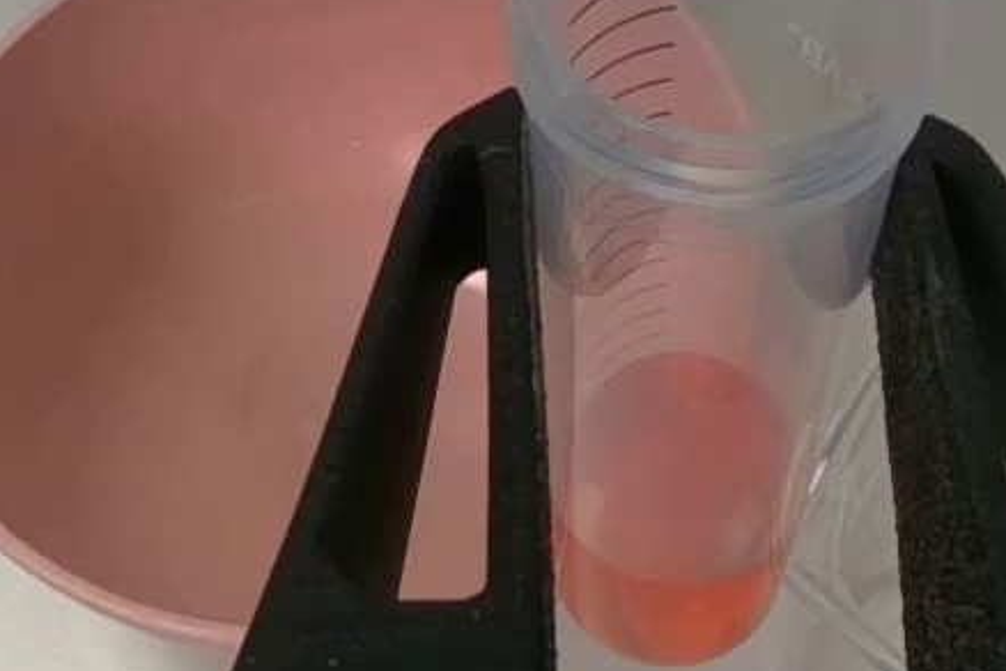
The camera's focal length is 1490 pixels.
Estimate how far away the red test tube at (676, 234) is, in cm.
11.9
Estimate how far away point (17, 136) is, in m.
0.28
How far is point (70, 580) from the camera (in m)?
0.21
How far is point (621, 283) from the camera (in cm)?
11.6
